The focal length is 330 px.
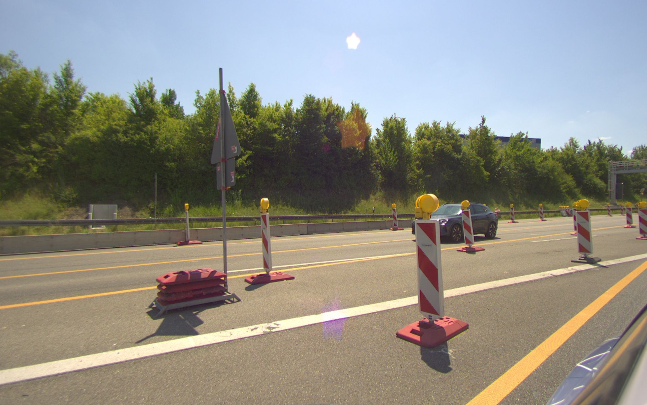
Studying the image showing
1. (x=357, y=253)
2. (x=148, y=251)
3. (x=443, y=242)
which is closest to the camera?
(x=357, y=253)

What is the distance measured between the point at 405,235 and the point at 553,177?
154ft

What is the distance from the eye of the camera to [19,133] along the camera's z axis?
25.7 m

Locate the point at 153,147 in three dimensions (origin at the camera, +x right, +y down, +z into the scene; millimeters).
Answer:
(-12696, -3768, 25590)

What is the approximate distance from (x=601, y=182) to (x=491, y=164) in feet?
85.3

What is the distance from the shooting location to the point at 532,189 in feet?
160

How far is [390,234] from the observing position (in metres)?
16.1

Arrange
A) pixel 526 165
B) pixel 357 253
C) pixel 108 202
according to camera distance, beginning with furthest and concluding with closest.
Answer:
pixel 526 165
pixel 108 202
pixel 357 253

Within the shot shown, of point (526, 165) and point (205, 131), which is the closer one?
point (205, 131)

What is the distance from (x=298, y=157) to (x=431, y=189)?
17.1 m

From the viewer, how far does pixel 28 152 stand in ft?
78.8

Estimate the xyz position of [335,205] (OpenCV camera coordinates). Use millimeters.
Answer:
(1409, 532, 29802)

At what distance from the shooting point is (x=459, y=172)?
41711mm

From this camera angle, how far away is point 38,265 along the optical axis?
8305 millimetres

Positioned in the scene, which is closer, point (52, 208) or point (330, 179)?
point (52, 208)

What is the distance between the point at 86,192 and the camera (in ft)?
75.8

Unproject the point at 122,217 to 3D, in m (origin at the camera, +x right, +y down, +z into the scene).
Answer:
(-12.92, 1.18, 22.00)

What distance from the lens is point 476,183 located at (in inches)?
1689

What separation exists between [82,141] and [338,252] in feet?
76.7

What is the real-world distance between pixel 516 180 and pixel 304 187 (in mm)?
35429

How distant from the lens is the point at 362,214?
85.0 ft

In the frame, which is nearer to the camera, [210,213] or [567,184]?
[210,213]

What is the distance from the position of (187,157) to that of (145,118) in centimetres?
471
